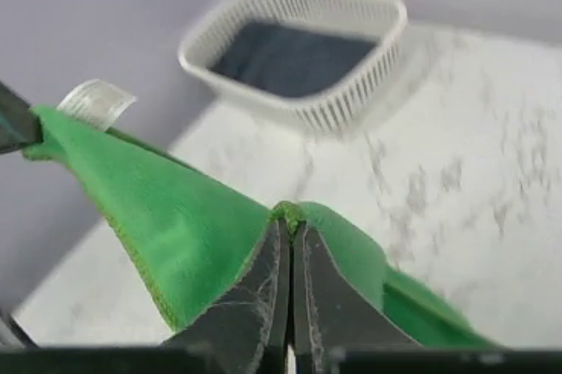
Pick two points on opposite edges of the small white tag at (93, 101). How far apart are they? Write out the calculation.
Physical span ≈ 2.7 cm
Endpoints: (72, 91), (121, 114)
Apparent span = sqrt((121 - 72)^2 + (114 - 91)^2) = 54 px
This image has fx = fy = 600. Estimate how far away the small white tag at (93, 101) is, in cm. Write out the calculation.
Depth = focal length * physical span / apparent span = 600 * 2.7 / 54 = 30.0 cm
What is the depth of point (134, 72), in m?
0.934
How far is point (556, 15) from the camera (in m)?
0.778
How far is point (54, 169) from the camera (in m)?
0.880
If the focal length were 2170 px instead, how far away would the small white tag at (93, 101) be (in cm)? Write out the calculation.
Depth = focal length * physical span / apparent span = 2170 * 2.7 / 54 = 108.5 cm
